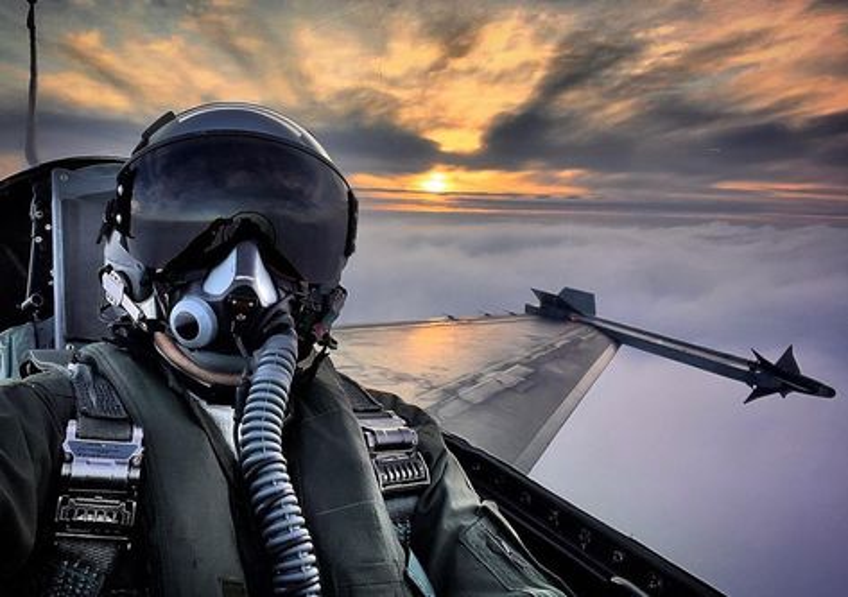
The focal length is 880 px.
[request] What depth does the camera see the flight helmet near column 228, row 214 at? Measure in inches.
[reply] 37.7 inches
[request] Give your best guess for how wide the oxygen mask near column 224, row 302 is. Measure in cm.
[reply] 11.9 centimeters
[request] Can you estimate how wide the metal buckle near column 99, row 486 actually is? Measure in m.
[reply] 0.069 meters
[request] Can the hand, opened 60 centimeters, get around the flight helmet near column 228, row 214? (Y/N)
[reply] Y
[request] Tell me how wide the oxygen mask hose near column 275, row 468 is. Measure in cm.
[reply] 4.1 centimeters
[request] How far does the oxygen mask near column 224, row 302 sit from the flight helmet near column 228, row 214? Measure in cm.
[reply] 10.6 centimeters
